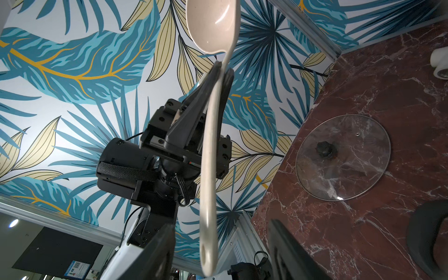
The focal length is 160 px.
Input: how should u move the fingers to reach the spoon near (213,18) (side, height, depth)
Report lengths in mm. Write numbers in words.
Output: Eleven millimetres to the left, one hundred twenty-eight millimetres up, one hundred ninety-eight millimetres forward.
